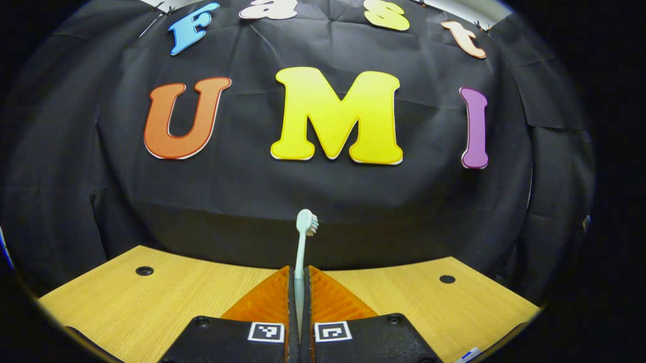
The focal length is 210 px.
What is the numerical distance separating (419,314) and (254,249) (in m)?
0.48

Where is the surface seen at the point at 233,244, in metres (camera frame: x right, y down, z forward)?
(-0.252, 0.205, 0.518)

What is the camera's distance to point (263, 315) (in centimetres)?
7.6

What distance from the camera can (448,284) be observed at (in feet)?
1.41

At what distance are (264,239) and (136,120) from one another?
0.64 metres

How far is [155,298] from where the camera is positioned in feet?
0.87

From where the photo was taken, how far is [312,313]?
3.25 inches

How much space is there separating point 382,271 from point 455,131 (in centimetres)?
53.3

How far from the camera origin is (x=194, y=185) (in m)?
0.49

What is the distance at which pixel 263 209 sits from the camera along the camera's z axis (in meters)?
0.51

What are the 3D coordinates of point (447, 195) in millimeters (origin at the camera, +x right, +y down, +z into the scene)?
(391, 45, 550)

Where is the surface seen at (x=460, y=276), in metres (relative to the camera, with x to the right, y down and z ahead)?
(0.443, 0.328, 0.469)

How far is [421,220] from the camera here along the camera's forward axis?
1.816 ft

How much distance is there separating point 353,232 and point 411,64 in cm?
62.5

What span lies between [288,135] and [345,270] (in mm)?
468

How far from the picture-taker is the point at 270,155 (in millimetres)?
518

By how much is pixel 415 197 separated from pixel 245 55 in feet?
2.35

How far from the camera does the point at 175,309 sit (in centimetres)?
26.1
